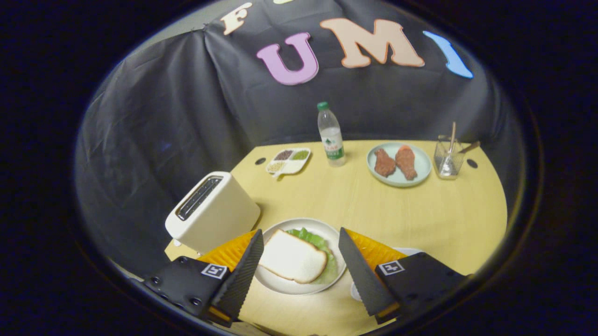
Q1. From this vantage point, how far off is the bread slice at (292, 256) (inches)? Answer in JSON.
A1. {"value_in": 10.0}

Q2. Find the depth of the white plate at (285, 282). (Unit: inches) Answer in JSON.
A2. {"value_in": 8.6}

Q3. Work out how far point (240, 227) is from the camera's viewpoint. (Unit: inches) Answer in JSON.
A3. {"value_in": 12.9}

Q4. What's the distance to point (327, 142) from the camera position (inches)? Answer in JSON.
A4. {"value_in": 17.1}

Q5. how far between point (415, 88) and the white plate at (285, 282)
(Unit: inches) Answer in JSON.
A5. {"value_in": 30.9}

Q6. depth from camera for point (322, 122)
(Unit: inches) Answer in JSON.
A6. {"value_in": 16.1}

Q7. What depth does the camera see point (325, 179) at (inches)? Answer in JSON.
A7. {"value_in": 18.2}

